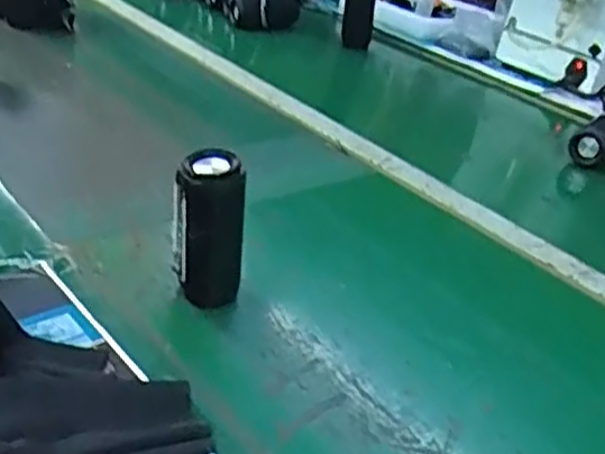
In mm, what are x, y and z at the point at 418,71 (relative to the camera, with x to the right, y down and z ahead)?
(236, -318, 1532)

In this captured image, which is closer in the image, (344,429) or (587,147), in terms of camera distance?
(344,429)

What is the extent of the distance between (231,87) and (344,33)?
0.38 m

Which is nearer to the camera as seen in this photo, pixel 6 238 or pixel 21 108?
pixel 6 238

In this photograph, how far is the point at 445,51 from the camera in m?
1.48

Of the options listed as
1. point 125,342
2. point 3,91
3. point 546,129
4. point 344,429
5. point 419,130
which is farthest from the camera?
point 419,130

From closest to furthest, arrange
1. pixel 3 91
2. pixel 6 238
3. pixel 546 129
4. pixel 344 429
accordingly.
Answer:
pixel 344 429 → pixel 6 238 → pixel 3 91 → pixel 546 129

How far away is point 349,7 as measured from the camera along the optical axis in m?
1.45

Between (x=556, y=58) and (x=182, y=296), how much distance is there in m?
0.89

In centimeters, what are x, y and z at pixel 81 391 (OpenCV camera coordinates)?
(-16.0, 11.9, 53.7)

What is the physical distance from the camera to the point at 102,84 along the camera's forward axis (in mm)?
1224

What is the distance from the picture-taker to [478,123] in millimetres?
1483

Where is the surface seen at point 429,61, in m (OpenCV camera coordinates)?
(0.255, -0.333, 1.508)

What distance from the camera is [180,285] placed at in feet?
2.40

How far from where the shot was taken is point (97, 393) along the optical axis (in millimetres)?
536

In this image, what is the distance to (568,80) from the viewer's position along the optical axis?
4.342 feet

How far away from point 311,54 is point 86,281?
3.034 feet

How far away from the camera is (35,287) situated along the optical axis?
2.258 feet

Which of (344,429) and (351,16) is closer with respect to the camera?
(344,429)

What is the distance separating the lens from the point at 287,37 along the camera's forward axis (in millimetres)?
1480

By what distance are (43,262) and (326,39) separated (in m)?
0.94

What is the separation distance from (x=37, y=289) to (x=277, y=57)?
0.93 m

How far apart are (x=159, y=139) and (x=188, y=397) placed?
2.419 ft
